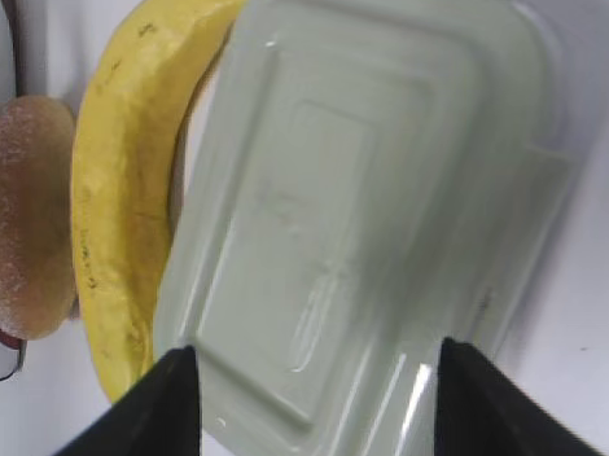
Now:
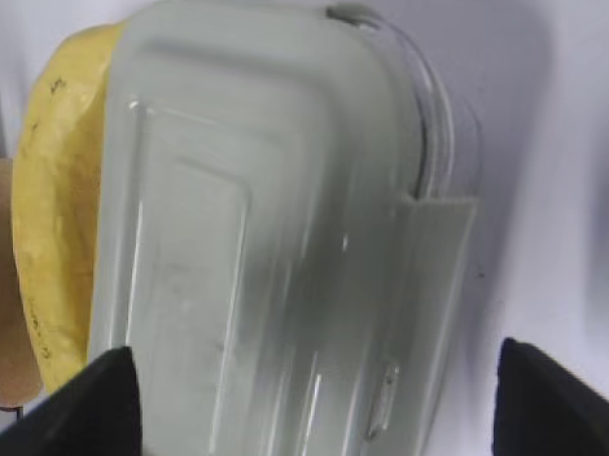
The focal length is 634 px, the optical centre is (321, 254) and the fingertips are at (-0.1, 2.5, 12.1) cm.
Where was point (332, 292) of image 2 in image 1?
[449, 226]
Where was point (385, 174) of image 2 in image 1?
[521, 128]
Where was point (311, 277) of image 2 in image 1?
[433, 212]
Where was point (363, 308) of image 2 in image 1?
[476, 242]
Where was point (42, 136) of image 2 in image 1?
[121, 76]
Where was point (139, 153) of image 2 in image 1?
[264, 92]
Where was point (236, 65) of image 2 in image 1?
[387, 22]
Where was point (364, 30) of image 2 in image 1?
[515, 5]
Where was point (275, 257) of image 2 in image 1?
[397, 192]
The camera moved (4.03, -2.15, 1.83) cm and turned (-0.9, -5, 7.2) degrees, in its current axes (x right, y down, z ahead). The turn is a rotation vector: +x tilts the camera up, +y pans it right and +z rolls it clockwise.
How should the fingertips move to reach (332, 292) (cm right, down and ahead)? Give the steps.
Same point in image 1: (449, 226)
Lens distortion: small
Without the rotation = (449, 226) rotated by (0.9, 5, -7.2) degrees = (502, 196)
Shift in x = 502 - 332 = 170 px
Pixels from centre = 502 - 321 = 181 px
Depth = (focal length · move right - pixels from centre · move ahead) / shift = (634 · 4.03 - 181 · 1.83) / 170 = (2555.02 - 331.23) / 170 = 2223.79 / 170 = 13.1 cm
Right of the camera = (x - centre x) · depth / focal length = (332 - 321) · 13.1 / 634 = 0.2 cm
Down from the camera = (y - centre y) · depth / focal length = (292 - 254) · 13.1 / 634 = 0.8 cm
Offset = (right, down, depth) - fingertips = (0.2, 0.8, 13.1) - (-0.1, 2.5, 12.1) = (0.3, -1.7, 1.0) cm
If I closed now, would that point be between the fingertips? no
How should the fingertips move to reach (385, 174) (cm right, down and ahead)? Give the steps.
Same point in image 1: (521, 128)
Lens distortion: small
Without the rotation = (521, 128) rotated by (0.9, 5, -7.2) degrees = (566, 85)
Shift in x = 566 - 385 = 181 px
Pixels from centre = 566 - 321 = 245 px
Depth = (focal length · move right - pixels from centre · move ahead) / shift = (634 · 4.03 - 245 · 1.83) / 181 = (2555.02 - 448.35) / 181 = 2106.67 / 181 = 11.6 cm
Right of the camera = (x - centre x) · depth / focal length = (385 - 321) · 11.6 / 634 = 1.2 cm
Down from the camera = (y - centre y) · depth / focal length = (174 - 254) · 11.6 / 634 = -1.5 cm
Offset = (right, down, depth) - fingertips = (1.2, -1.5, 11.6) - (-0.1, 2.5, 12.1) = (1.3, -4.0, -0.5) cm
If I closed now, would that point be between the fingertips? no
